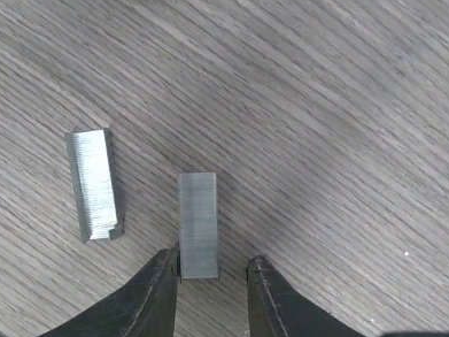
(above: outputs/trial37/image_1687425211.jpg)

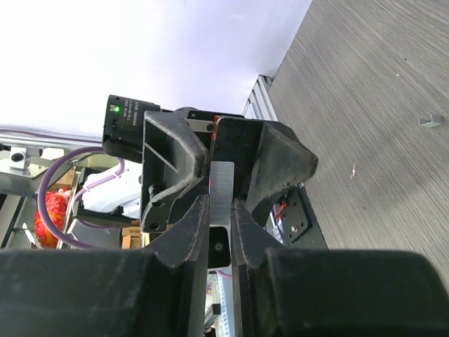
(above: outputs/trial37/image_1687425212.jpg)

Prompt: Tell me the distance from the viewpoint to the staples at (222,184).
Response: 14.9 cm

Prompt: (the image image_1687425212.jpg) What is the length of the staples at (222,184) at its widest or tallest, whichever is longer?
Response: 3.4 cm

